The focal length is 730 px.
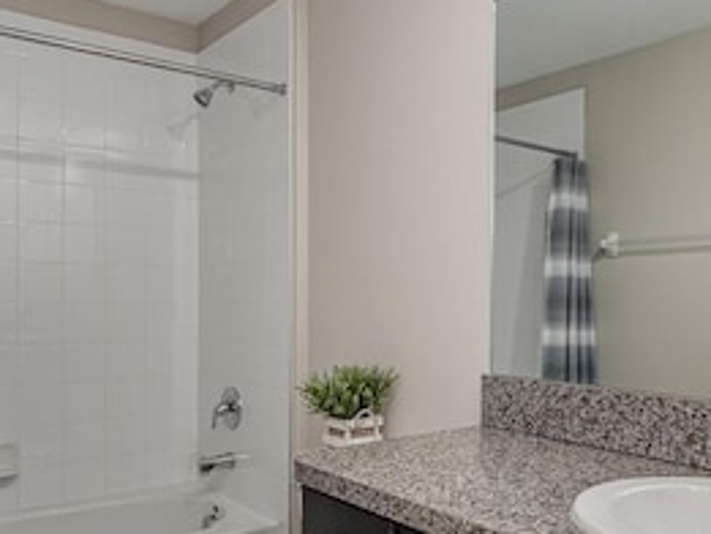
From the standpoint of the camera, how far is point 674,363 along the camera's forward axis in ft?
4.37

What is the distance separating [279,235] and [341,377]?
74 cm

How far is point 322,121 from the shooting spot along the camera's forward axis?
241 cm

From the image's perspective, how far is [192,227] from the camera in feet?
10.4

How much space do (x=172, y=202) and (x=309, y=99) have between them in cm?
93

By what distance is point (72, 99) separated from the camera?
295 centimetres

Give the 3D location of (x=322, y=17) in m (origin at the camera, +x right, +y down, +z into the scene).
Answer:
(-0.09, -0.80, 2.42)

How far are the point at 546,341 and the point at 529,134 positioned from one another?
0.47m

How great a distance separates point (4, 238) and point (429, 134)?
67.7 inches

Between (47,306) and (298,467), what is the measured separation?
6.02ft

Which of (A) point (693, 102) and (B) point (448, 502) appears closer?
(B) point (448, 502)

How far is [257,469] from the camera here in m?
2.63

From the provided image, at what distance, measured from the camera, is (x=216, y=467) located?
281cm

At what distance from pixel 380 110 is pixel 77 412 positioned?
1707 mm

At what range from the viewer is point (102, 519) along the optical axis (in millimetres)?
2804

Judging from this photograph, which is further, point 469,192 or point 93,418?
point 93,418

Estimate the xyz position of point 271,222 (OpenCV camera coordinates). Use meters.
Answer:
(-0.28, -0.15, 2.64)

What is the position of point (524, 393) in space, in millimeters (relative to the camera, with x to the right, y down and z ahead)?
(389, 290, 1599)

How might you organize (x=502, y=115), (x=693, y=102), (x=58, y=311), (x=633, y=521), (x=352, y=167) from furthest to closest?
(x=58, y=311) > (x=352, y=167) > (x=502, y=115) > (x=693, y=102) > (x=633, y=521)

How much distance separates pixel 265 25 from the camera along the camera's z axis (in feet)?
8.89

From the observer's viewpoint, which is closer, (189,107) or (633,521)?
(633,521)

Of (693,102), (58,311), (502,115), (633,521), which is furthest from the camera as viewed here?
(58,311)

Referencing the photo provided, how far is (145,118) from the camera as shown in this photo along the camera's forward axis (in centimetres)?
310
